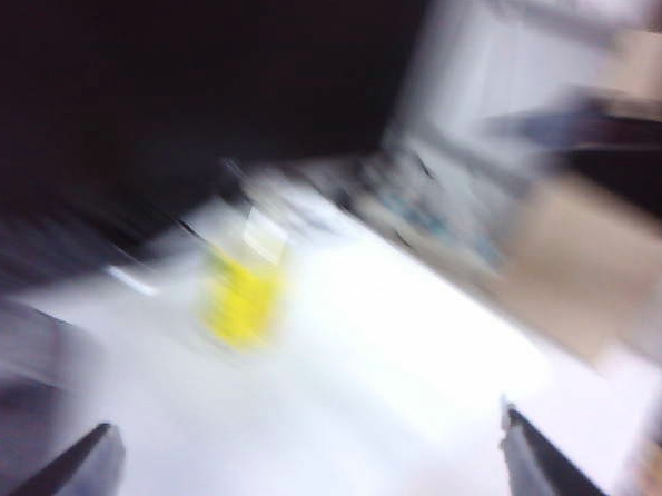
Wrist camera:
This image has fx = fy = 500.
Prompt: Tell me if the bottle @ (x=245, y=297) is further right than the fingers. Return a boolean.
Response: false

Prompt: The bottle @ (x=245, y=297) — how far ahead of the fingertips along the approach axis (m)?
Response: 0.264 m

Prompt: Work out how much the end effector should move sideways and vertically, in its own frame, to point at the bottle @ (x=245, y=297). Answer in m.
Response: left: 0.084 m; down: 0.165 m

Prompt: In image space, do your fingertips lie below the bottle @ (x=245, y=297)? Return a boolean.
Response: true

